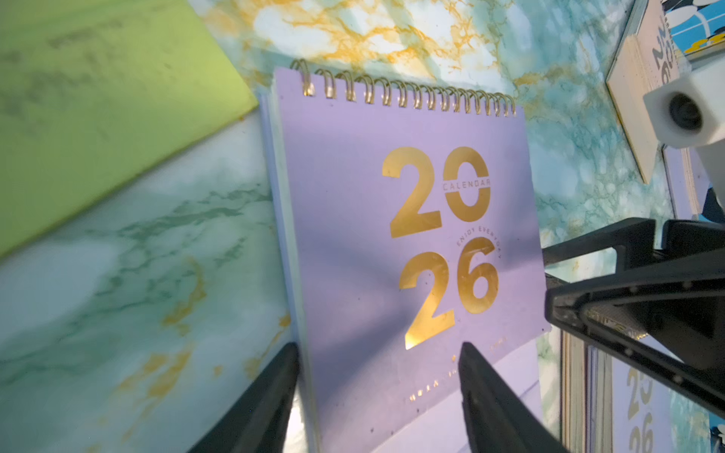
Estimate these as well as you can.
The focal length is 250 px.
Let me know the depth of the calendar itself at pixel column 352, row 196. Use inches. 4.0 inches
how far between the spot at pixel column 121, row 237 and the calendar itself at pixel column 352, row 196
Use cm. 7.4 centimetres
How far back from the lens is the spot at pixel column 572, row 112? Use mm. 227 millimetres
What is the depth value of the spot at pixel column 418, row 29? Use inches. 5.4 inches
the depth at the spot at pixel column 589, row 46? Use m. 0.251 metres
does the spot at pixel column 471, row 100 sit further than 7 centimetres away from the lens yep
